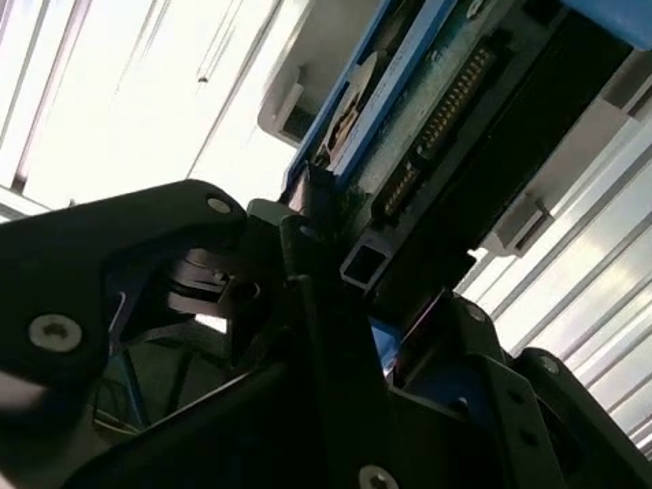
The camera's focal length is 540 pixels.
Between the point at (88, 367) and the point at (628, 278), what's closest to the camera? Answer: The point at (88, 367).
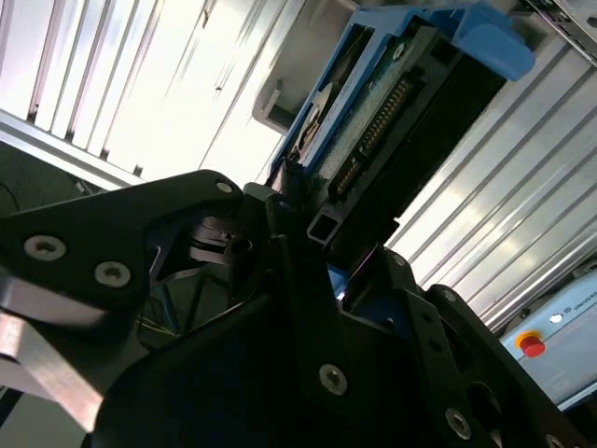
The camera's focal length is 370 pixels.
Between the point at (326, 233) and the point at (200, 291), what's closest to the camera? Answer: The point at (326, 233).
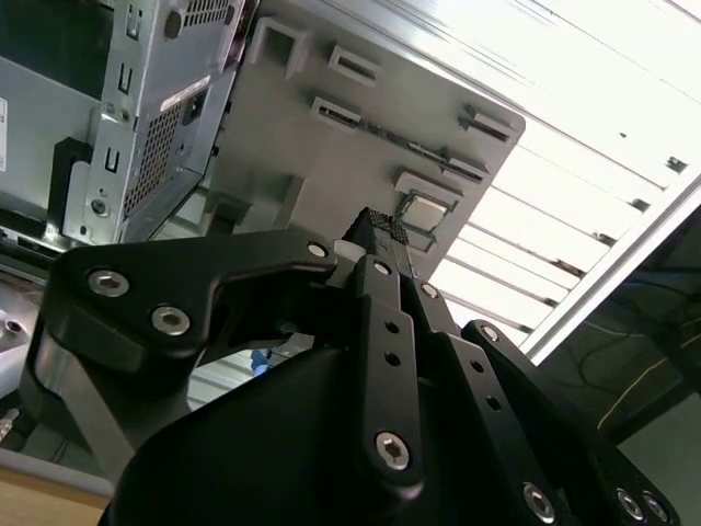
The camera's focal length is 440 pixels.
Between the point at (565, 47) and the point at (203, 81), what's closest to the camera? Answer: The point at (203, 81).
